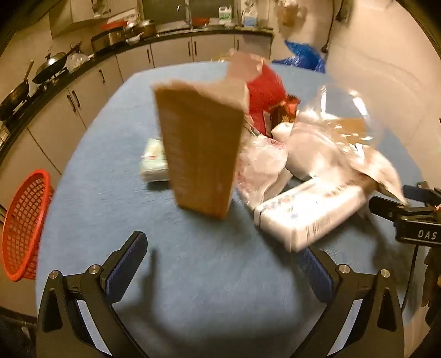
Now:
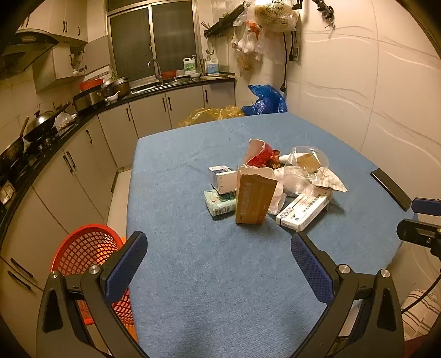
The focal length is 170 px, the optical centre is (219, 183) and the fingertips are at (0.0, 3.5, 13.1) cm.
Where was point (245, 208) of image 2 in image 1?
[181, 178]
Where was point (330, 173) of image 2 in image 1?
[383, 159]
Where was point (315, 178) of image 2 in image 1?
[357, 156]
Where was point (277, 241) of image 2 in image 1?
[239, 265]
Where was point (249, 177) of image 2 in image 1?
[170, 98]
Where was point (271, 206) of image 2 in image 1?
[252, 191]
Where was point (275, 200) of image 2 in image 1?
[261, 181]
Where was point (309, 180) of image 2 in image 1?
[343, 152]
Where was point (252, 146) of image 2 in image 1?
[237, 64]
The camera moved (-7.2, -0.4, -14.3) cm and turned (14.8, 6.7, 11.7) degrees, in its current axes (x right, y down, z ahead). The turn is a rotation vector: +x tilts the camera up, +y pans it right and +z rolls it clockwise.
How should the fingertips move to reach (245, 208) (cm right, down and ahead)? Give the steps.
Same point in image 1: (181, 178)
Lens distortion: small
Without the rotation = (181, 178) rotated by (-14.8, -6.7, -11.7) degrees = (162, 234)
Disparity in x = 162 - 245 = -83 px
Pixels from centre = 162 - 219 = -57 px
Depth = (focal length * move right - pixels from centre * move ahead) / disparity = (170 * (-7.2) - (-57) * (-14.3)) / (-83) = (-1224 - 815.1) / (-83) = -2039.1 / (-83) = 24.6 cm
Right of the camera = (x - centre x) * depth / focal length = (245 - 219) * 24.6 / 170 = 3.8 cm
Down from the camera = (y - centre y) * depth / focal length = (208 - 183) * 24.6 / 170 = 3.6 cm
Offset = (right, down, depth) - fingertips = (3.8, 3.6, 24.6) - (0.0, 3.5, 13.1) = (3.8, 0.1, 11.5) cm
Is that point where the fingertips would close? no
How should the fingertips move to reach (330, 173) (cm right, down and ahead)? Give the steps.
Same point in image 1: (383, 159)
Lens distortion: too large to triangulate
Depth by eye ~ 26.3 cm
Right of the camera ~ 20.3 cm
Down from the camera ~ -1.9 cm
Offset = (right, down, depth) - fingertips = (20.3, -1.9, 26.3) - (0.0, 3.5, 13.1) = (20.3, -5.4, 13.2) cm
Is that point where the fingertips would close? no
